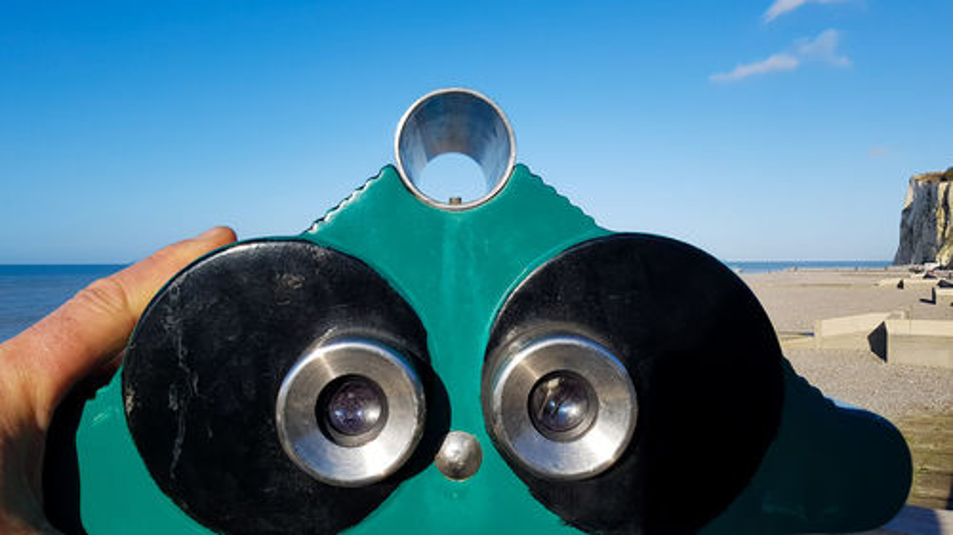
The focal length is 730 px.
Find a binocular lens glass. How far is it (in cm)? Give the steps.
Position in the image: (561, 404)
Opposite edges: (542, 433), (582, 377)
Size in pixels = √((582 - 542)² + (433 - 377)²) = 69 px
Physical size ≈ 2.2 cm
Distance = focal length × physical size / size in pixels = 730 × 2.2 / 69 = 23.3 cm
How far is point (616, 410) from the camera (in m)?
0.219
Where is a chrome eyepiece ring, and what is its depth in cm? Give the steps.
Position in the image: (561, 408)
Opposite edges: (488, 381), (633, 433)
Size in pixels = √((633 - 488)² + (433 - 381)²) = 154 px
Physical size ≈ 4.6 cm
Distance = focal length × physical size / size in pixels = 730 × 4.6 / 154 = 21.8 cm
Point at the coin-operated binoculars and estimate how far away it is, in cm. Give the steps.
Position in the image: (471, 376)
Opposite edges: (128, 364), (900, 438)
Size in pixels = √((900 - 128)² + (438 - 364)²) = 776 px
Physical size ≈ 24.6 cm
Distance = focal length × physical size / size in pixels = 730 × 24.6 / 776 = 23.1 cm
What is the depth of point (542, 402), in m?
0.230
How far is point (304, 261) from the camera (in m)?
0.228
